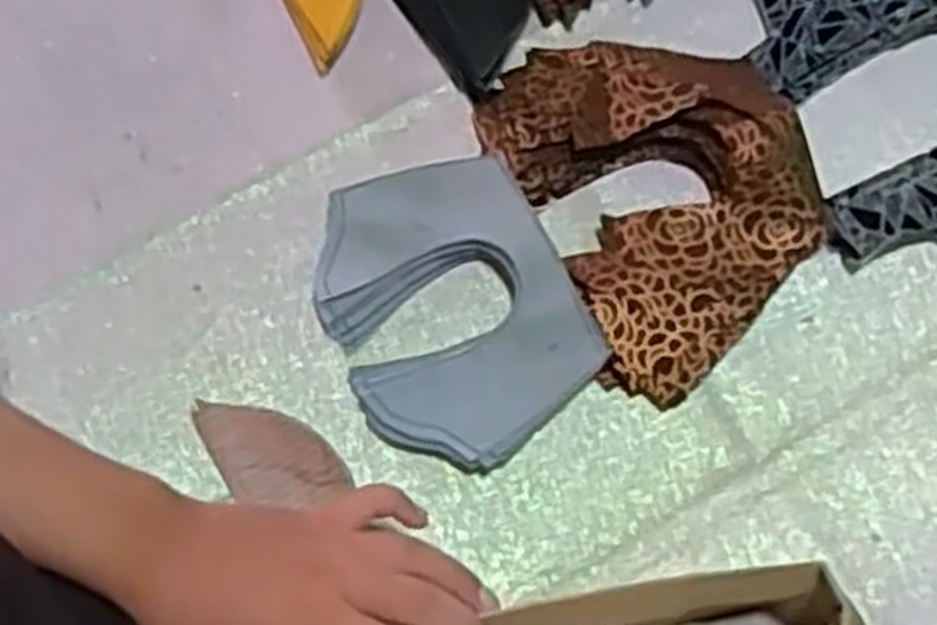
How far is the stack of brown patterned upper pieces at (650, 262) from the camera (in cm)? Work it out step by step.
Edges: (533, 49), (704, 379)
Physical size ~ 18.9 cm
Apparent size = sqrt((704 - 533)**2 + (379 - 49)**2) = 372 px
Focal length ~ 1160 px
Distance from the camera = focal length * physical size / apparent size = 1160 * 18.9 / 372 = 58.9 cm
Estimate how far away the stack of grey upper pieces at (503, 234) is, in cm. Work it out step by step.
Edges: (369, 179), (509, 461)
Physical size ~ 15.6 cm
Apparent size = sqrt((509 - 369)**2 + (461 - 179)**2) = 315 px
Distance from the camera = focal length * physical size / apparent size = 1160 * 15.6 / 315 = 57.4 cm
